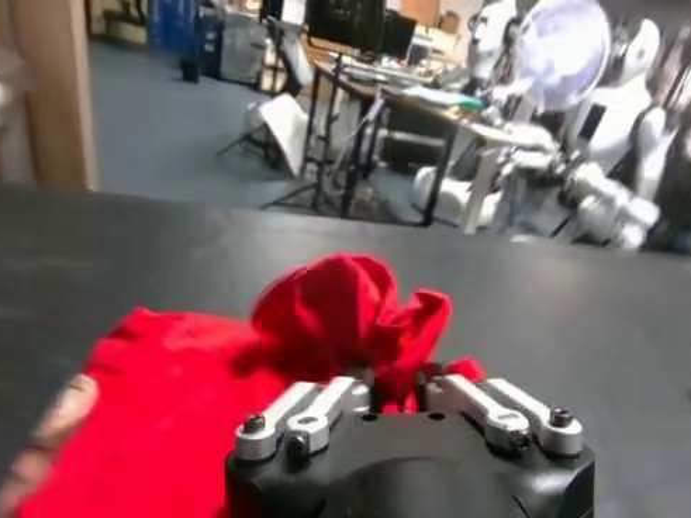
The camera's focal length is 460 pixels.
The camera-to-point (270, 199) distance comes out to 9.0 feet.
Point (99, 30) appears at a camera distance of 21.6 feet.
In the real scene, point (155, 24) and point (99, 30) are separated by 2.5 feet, point to point.
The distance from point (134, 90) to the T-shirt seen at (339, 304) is 15.7 feet.
